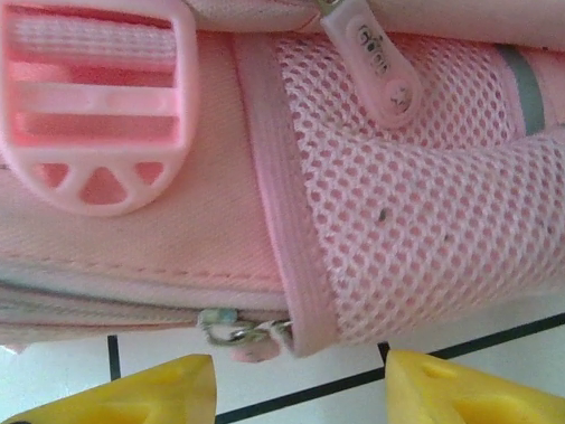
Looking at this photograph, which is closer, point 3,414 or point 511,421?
point 511,421

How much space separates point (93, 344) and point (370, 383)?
108 mm

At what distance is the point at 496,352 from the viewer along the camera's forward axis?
0.152 metres

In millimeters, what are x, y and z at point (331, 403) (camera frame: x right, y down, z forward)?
(17, 67, 153)

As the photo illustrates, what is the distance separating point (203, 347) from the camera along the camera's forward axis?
168mm

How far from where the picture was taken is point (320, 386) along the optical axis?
0.156 m

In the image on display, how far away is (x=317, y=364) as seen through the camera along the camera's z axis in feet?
0.521

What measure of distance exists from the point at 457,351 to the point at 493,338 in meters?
0.014

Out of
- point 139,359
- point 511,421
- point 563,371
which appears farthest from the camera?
point 139,359

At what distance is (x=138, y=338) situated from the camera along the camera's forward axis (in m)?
0.172

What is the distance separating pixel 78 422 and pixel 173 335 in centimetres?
10.5

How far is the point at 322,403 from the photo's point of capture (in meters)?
0.153

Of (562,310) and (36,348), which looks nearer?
(562,310)

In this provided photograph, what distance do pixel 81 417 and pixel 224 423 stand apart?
97mm

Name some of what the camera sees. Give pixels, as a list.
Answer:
- mesh side pocket [423,231]
- pink buckle [87,91]

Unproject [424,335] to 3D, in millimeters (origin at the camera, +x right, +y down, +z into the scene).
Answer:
(51, 44, 158)

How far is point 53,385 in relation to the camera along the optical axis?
0.556ft

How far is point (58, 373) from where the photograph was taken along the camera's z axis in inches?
6.73
